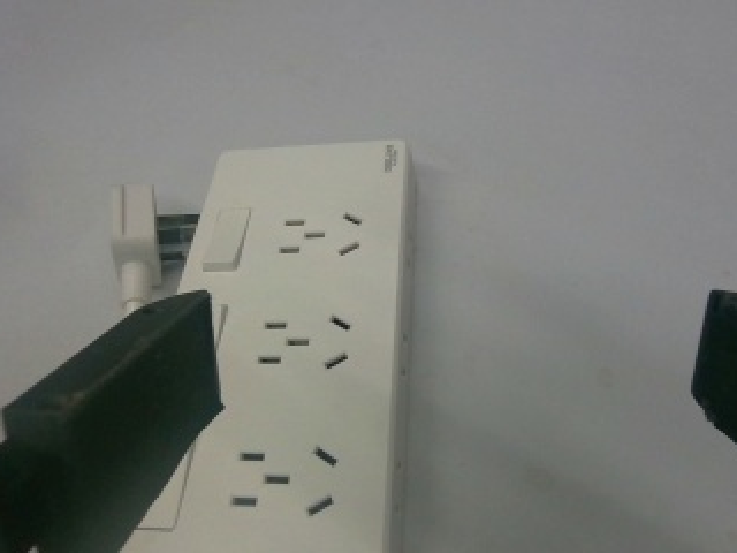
Compute the depth of the spot at (475, 501) in camera coordinates.
=> 15.9 cm
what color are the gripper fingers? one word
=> Black
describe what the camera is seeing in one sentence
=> A white power strip with several outlets lies on a plain grey surface next to a white plug, with dark gripper fingers at the left and right edges.
Which has the lower depth value, the spot at (203, 508) or the spot at (558, 51)?
=> the spot at (203, 508)
Now determine: the spot at (127, 284) or the strip at (305, 355), which is farther from the camera?
=> the spot at (127, 284)
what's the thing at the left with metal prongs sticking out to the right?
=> It's a white electrical plug with its cable running downward.
